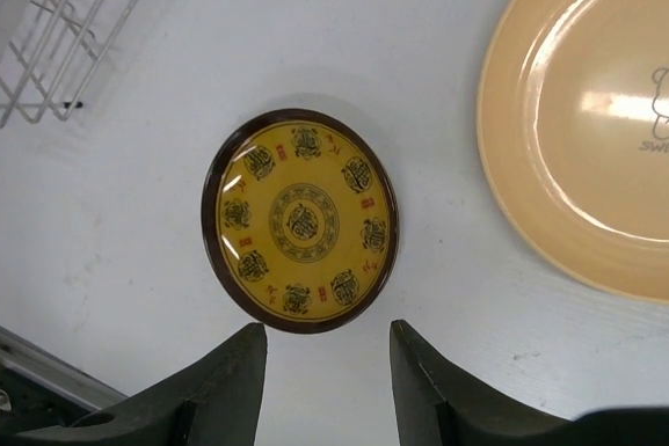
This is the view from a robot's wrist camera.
[request] Does the end effector have to travel left to line up with the yellow-orange plate seen at <608, 141>?
[reply] nope
[request] Does the end effector have to travel left to line up with the dark plate seen at <300, 219>?
[reply] yep
[request] Along the approach direction, how far must the gripper still advance to reach the yellow-orange plate seen at <608, 141> in inches?
[reply] Approx. 4.9 inches.
[request] Along the approach direction, how far is the dark plate seen at <300, 219> past the fingertips in inches?
[reply] 5.9 inches from the fingertips.
